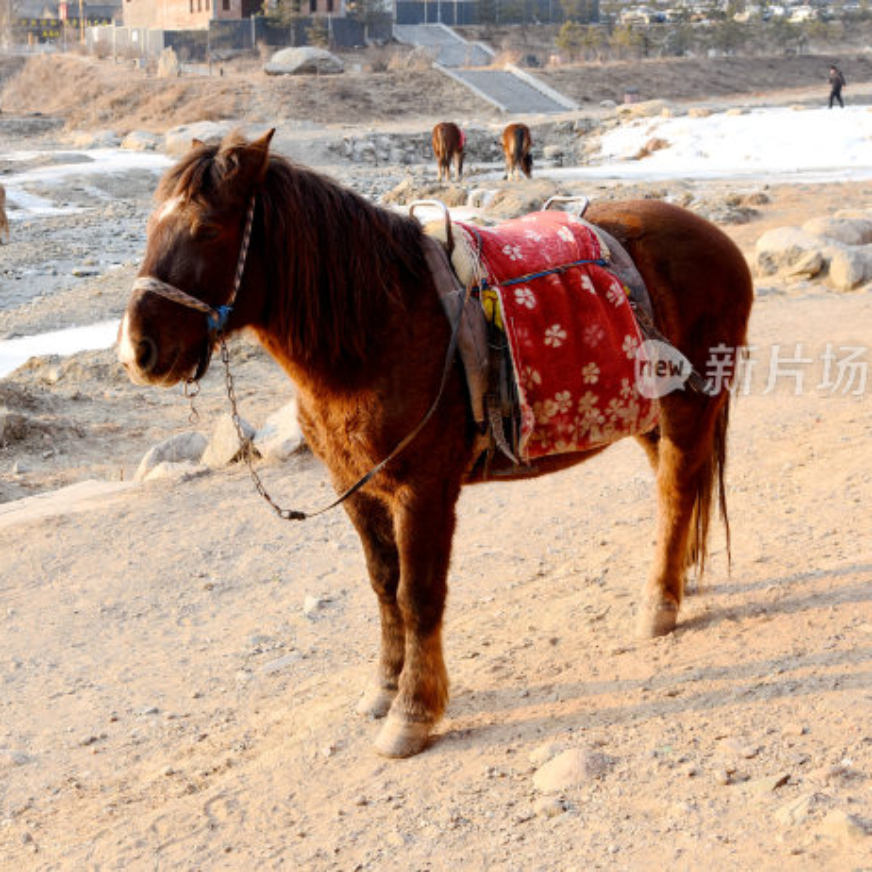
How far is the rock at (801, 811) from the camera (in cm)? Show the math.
Endpoints: (779, 823), (822, 794)
Physical size ≈ 12.5 cm
Apparent size = √((822 − 779)² + (823 − 794)²) = 52 px
Focal length ≈ 1040 px
Depth = focal length × physical size ÷ apparent size = 1040 × 12.5 ÷ 52 = 250.0 cm
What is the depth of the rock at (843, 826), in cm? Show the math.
Endpoints: (817, 825), (870, 831)
Physical size ≈ 12.3 cm
Apparent size = √((870 − 817)² + (831 − 825)²) = 53 px
Depth = focal length × physical size ÷ apparent size = 1040 × 12.3 ÷ 53 = 241.4 cm
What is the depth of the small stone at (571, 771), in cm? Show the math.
Endpoints: (533, 787), (608, 756)
Physical size ≈ 23.2 cm
Apparent size = √((608 − 533)² + (787 − 756)²) = 81 px
Depth = focal length × physical size ÷ apparent size = 1040 × 23.2 ÷ 81 = 297.9 cm
